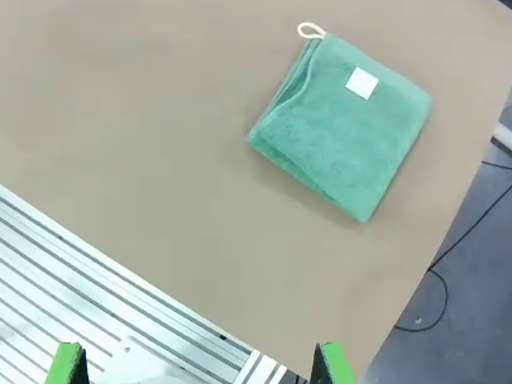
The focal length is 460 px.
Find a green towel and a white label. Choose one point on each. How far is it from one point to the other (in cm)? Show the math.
Green towel: pixel (343, 121), depth ~ 50.9 cm
White label: pixel (362, 84), depth ~ 51.1 cm
Offset in the image plane ~ 5.6 cm
Depth offset = 51.1 - 50.9 = 0.2 cm
Total distance = sqrt(offset in the image plane**2 + depth offset**2) = sqrt(5.6**2 + 0.2**2) = 5.6 cm
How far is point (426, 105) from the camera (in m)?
0.498
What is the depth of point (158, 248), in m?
0.558
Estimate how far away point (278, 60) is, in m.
0.549
